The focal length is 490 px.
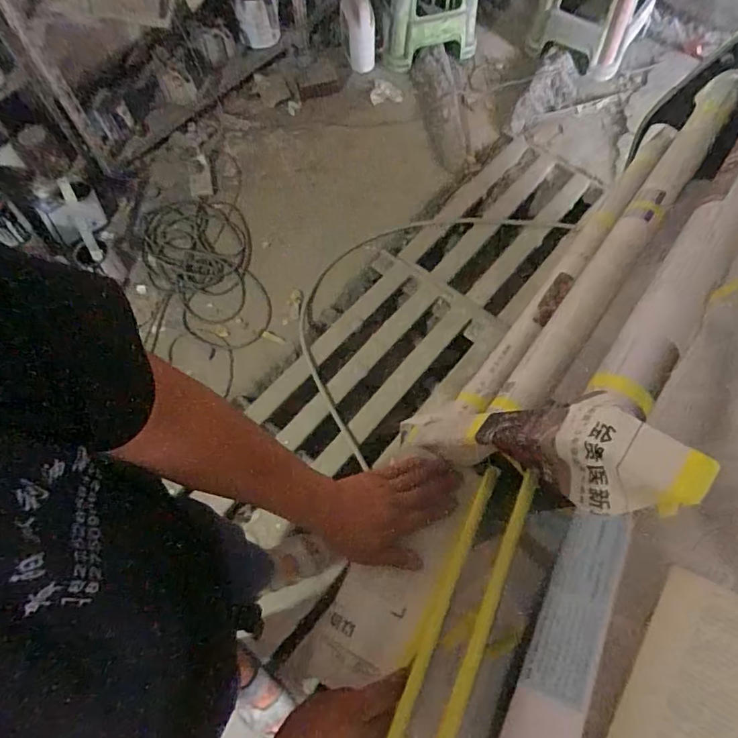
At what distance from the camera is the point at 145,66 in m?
1.673

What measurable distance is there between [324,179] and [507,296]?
2.717ft

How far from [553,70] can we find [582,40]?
13.5 centimetres

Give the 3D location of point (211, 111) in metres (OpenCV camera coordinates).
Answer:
(-0.595, -0.971, 1.845)

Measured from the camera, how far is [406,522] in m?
0.543

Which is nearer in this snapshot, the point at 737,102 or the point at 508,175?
the point at 737,102

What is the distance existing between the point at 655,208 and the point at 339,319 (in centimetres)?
105.5

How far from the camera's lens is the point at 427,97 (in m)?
1.981

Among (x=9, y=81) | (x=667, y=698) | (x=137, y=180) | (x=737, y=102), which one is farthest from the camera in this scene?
(x=137, y=180)

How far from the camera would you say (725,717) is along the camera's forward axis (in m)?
0.296

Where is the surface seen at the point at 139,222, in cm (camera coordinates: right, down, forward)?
(-80.5, -51.5, 172.3)

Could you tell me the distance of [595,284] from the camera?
2.048 ft

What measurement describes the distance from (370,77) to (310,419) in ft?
4.925

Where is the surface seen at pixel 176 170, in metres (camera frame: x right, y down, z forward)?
(-0.700, -0.725, 1.787)

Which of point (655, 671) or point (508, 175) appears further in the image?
point (508, 175)

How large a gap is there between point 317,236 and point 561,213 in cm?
88.4

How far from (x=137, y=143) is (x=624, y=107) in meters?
1.905

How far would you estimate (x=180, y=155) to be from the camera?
1785 mm

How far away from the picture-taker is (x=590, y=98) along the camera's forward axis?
1.996m

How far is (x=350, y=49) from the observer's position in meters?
2.085

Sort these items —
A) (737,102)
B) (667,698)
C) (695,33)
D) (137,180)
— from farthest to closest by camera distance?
(695,33) → (137,180) → (737,102) → (667,698)

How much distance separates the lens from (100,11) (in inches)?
51.34

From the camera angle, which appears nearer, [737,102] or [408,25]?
[737,102]
